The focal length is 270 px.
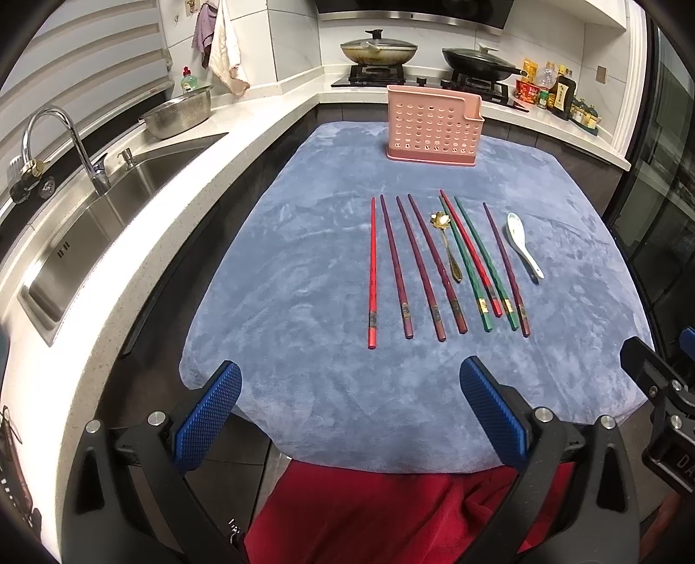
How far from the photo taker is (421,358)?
0.247 meters

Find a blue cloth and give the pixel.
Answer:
[304,304]

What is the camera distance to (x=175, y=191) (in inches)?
13.85

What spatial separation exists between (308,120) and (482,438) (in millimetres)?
882

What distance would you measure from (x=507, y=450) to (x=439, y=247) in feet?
0.976

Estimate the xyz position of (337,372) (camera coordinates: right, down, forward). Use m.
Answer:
(-0.010, 0.087, 0.245)

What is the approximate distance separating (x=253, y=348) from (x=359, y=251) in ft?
0.568

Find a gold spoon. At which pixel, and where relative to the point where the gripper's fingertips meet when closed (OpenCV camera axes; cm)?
(448,247), offset (13.1, -7.9, 20.2)

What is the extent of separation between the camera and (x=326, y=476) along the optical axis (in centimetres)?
23.0

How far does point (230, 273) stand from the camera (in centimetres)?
32.9

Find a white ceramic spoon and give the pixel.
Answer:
(519,243)

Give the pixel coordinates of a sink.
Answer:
[100,217]

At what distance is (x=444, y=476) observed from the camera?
0.205 meters

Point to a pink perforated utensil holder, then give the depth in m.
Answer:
[435,126], 0.411 m

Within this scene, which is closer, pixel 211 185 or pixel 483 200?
pixel 211 185

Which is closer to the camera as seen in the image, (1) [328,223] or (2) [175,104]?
(1) [328,223]

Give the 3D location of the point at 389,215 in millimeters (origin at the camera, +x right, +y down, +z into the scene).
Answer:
(60, -95, 375)

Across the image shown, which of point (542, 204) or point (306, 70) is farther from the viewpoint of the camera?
point (306, 70)

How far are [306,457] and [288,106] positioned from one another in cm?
78.4

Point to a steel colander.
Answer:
[180,115]

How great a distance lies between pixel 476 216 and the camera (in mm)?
369

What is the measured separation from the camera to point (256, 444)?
62.2cm

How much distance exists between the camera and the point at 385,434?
210 mm
